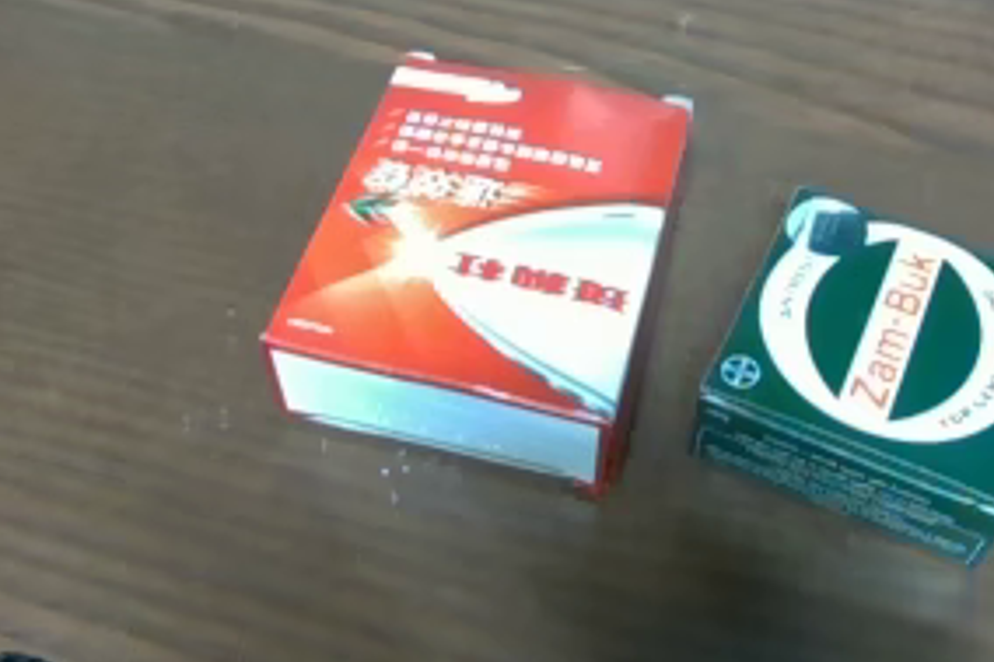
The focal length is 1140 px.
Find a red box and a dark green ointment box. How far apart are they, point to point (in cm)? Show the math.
Red box: pixel (453, 334), depth ≈ 22.3 cm
Dark green ointment box: pixel (880, 362), depth ≈ 22.7 cm
Difference in the image plane ≈ 8.5 cm
Depth difference = 22.7 − 22.3 = 0.4 cm
Total distance = √(difference in the image plane² + depth difference²) = √(8.5² + 0.4²) = 8.5 cm
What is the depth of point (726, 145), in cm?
30.0
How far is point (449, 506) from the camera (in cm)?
23.3
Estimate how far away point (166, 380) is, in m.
0.248
